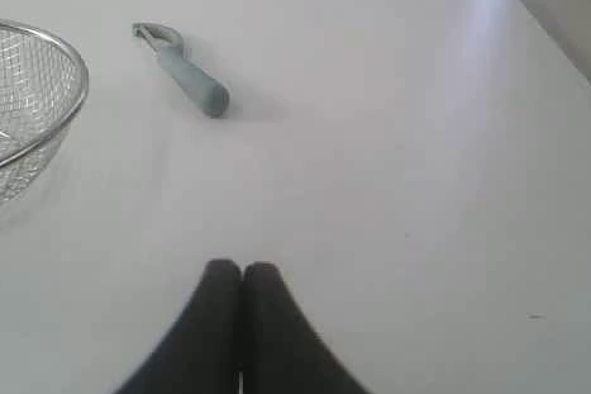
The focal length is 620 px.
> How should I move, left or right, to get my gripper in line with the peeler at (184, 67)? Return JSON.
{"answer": "left"}
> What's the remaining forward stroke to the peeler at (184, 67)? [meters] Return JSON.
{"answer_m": 0.376}
